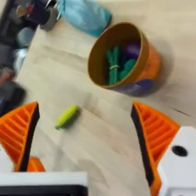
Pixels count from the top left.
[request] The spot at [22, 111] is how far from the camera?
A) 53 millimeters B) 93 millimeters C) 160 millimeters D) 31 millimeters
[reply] C) 160 millimeters
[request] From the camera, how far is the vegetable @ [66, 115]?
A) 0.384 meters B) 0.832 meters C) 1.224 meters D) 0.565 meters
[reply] D) 0.565 meters
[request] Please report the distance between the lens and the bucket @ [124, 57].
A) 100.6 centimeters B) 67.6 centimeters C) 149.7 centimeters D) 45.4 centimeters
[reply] D) 45.4 centimeters
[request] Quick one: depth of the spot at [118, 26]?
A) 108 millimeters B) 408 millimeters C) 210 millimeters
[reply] B) 408 millimeters
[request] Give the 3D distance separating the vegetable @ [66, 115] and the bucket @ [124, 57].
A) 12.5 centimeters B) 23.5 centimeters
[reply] B) 23.5 centimeters
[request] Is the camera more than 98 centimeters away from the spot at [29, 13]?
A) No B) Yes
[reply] A) No
